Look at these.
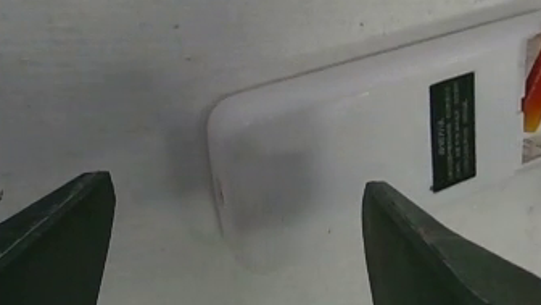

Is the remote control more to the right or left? right
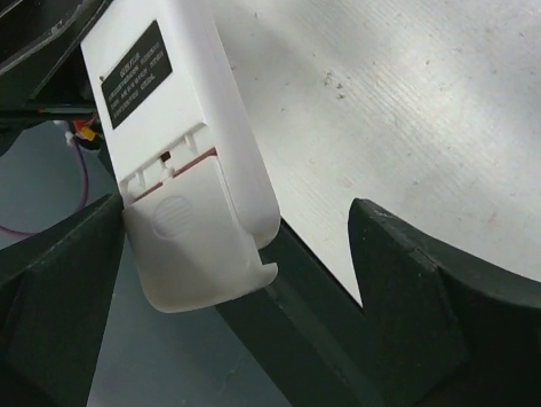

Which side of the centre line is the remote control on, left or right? left
